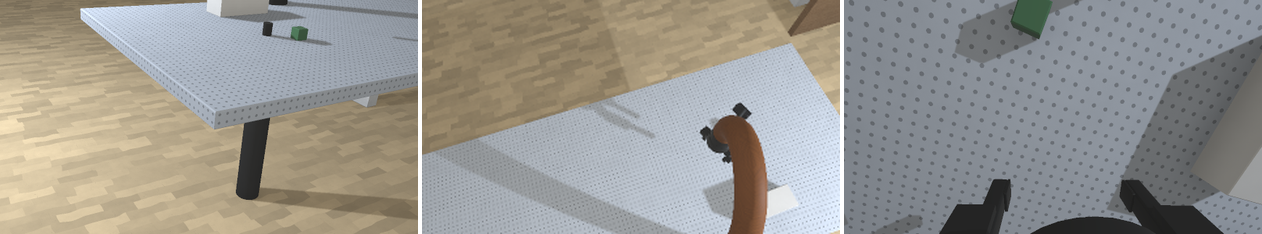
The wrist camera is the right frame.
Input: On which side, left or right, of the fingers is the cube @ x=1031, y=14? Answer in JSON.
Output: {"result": "left"}
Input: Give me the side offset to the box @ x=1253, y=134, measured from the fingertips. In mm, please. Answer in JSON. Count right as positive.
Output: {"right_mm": 186}
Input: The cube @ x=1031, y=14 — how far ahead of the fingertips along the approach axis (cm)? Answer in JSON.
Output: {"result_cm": 6.4}
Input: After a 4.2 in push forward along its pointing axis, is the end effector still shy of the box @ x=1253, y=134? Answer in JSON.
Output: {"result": false}
